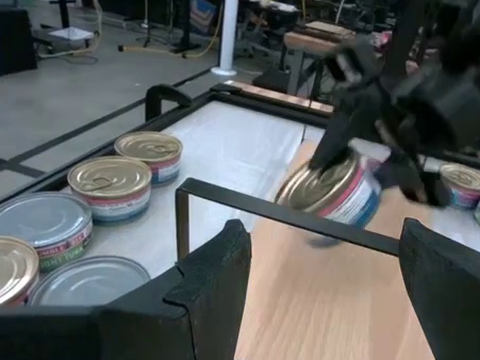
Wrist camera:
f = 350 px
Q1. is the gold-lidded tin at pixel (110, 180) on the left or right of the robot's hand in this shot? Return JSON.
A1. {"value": "left"}

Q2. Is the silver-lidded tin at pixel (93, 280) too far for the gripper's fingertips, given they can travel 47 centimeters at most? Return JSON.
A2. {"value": false}

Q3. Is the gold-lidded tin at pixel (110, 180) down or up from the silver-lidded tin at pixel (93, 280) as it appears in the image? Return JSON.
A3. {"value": "up"}

